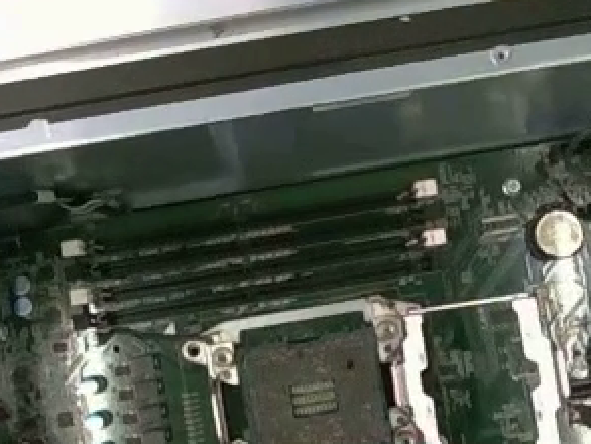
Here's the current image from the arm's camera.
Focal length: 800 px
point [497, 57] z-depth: 20.0 centimetres
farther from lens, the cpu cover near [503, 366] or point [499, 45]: the cpu cover near [503, 366]
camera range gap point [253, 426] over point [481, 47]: 12.9 centimetres
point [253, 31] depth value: 37.8 centimetres
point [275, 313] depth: 33.7 centimetres
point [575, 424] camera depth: 33.3 centimetres
